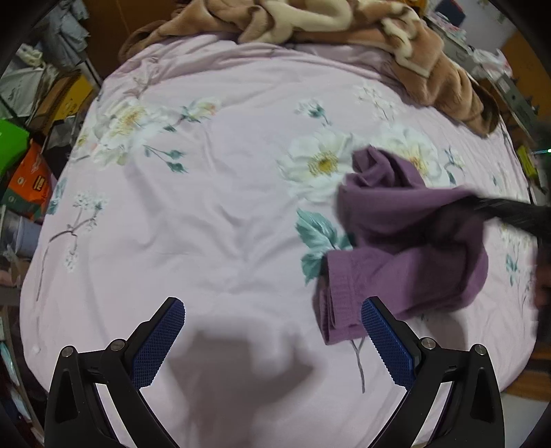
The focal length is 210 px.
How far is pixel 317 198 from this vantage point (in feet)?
1.009

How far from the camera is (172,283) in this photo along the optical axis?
0.263 m

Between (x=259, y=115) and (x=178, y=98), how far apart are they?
196mm

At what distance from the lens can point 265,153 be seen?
0.329 m

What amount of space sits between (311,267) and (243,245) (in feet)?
0.312

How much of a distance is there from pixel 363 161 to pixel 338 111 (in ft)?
0.456

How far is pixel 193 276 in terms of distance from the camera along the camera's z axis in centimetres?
26.9

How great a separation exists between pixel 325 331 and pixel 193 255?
203 millimetres

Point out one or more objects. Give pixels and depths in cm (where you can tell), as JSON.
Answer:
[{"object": "crumpled purple sweater", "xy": [395, 241]}, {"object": "pink floral bed sheet", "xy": [206, 224], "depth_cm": 28.6}]

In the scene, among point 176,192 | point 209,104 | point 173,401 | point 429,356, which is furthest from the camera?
point 209,104

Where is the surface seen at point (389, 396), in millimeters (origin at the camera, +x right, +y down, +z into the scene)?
(159, 223, 202)

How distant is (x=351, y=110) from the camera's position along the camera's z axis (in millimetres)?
364

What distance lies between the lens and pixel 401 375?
60mm

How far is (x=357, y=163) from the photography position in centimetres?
32.4

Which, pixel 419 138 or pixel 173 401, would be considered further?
pixel 419 138

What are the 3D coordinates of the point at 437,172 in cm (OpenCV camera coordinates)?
(35.1, -13.7, 34.6)

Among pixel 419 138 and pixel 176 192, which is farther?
pixel 419 138

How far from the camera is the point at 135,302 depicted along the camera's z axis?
242mm
